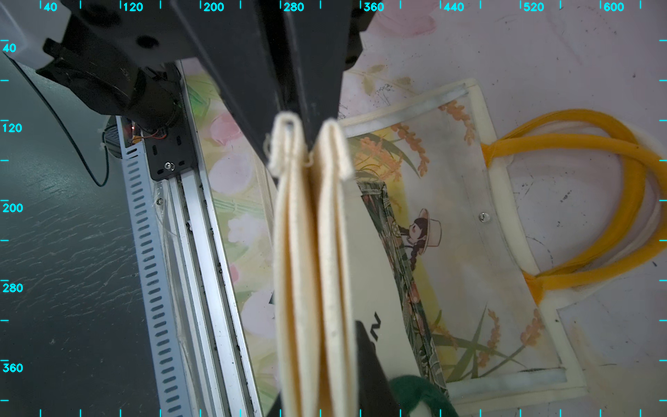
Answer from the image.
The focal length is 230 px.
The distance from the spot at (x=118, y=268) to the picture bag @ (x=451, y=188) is 47.6 centimetres.
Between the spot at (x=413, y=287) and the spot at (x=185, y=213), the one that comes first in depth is the spot at (x=413, y=287).
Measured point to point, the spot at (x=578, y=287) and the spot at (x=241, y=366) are 41.1 centimetres apart.
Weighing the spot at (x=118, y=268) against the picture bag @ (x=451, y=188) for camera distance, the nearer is the picture bag @ (x=451, y=188).
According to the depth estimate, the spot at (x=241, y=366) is 30.8 centimetres from the camera.
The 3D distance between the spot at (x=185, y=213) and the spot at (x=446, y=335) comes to 38.1 centimetres.
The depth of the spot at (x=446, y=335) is 26.6 centimetres.
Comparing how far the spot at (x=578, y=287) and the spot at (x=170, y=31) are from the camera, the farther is the spot at (x=578, y=287).
